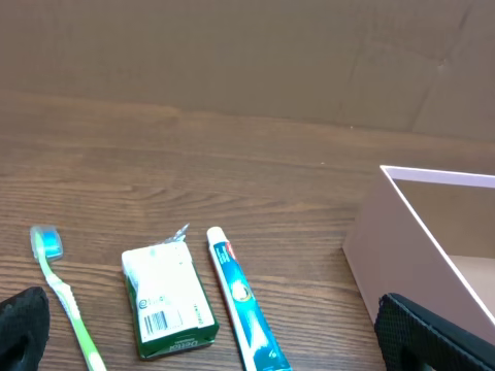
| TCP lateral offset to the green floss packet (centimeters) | 3.5 to the left |
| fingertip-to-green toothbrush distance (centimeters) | 21.0 |
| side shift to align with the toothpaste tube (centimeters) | 2.0 to the right |
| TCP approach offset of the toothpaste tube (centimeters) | 12.9 |
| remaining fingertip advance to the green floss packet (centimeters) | 11.1 |
